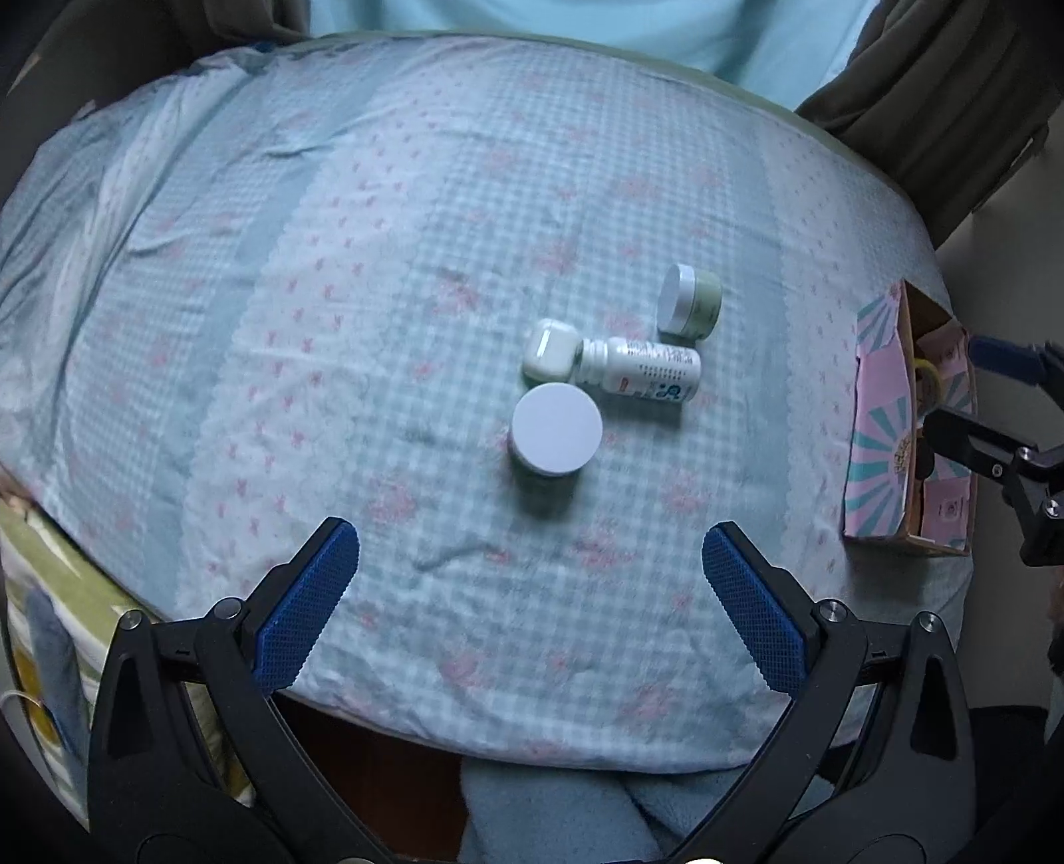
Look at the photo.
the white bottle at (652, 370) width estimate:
1.8in
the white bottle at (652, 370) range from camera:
12.9in
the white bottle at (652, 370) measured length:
4.1in
